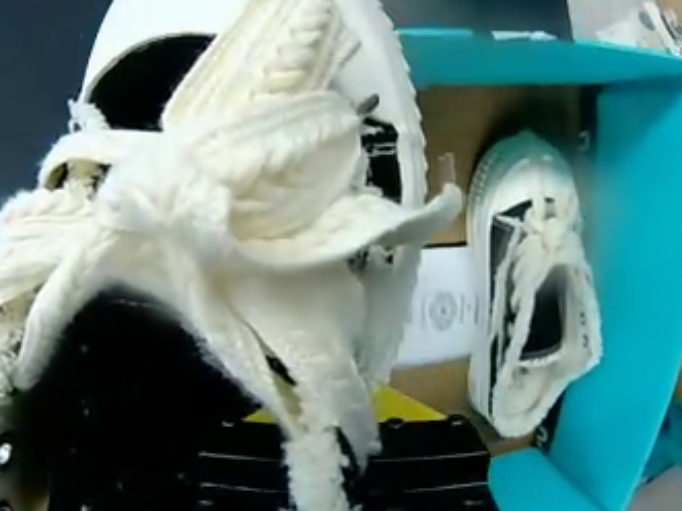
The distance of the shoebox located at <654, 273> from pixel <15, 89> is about 57 cm.
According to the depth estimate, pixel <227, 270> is 6 cm from the camera.
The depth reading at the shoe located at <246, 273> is 7 cm.
